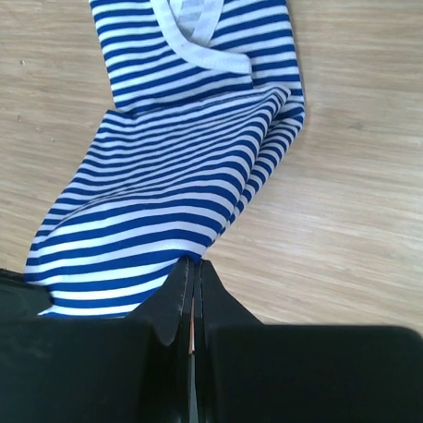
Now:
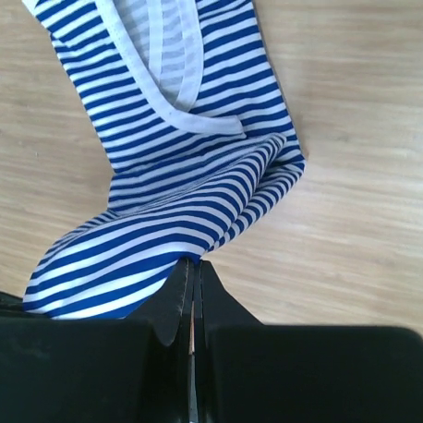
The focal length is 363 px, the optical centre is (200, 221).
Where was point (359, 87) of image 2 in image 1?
[374, 74]
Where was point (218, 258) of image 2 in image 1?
[221, 249]
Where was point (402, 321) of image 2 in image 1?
[414, 322]
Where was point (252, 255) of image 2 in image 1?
[260, 247]
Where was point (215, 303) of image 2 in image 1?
on the gripper
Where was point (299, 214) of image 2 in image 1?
[310, 204]
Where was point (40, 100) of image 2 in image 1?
[61, 86]
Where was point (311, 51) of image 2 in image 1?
[327, 38]
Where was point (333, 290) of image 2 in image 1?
[343, 286]
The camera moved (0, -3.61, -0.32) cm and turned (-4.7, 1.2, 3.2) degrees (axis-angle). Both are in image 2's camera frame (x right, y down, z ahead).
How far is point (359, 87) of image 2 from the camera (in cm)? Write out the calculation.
In image 1: (374, 74)
Lens distortion: small
Without the rotation = (374, 74) rotated by (4.7, -1.2, -3.2) degrees = (362, 30)
Parallax in y = 30 - 87 = -57 px
Pixels from centre = 30 - 221 = -191 px
Depth = (focal length * move down - pixels from centre * move ahead) / parallax = (363 * (-3.61) - (-191) * (-0.32)) / (-57) = (-1310.43 - 61.12) / (-57) = -1371.55 / (-57) = 24.1 cm
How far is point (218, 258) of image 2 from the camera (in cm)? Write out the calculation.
In image 1: (221, 249)
Lens distortion: small
Without the rotation = (221, 249) rotated by (4.7, -1.2, -3.2) degrees = (214, 218)
Parallax in y = 218 - 258 = -40 px
Pixels from centre = 218 - 221 = -3 px
Depth = (focal length * move down - pixels from centre * move ahead) / parallax = (363 * (-3.61) - (-3) * (-0.32)) / (-40) = (-1310.43 - 0.96) / (-40) = -1311.39 / (-40) = 32.8 cm
